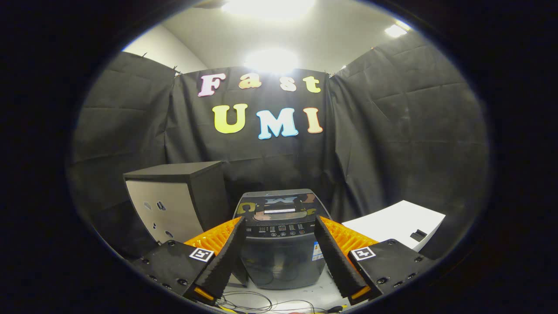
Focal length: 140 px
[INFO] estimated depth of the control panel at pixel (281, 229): 429mm
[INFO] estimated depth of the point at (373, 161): 933mm
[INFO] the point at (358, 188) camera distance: 1011mm
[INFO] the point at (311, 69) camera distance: 1503mm
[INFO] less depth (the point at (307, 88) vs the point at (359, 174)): the point at (359, 174)
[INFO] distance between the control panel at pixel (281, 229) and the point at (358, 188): 845mm
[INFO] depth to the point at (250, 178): 1176mm
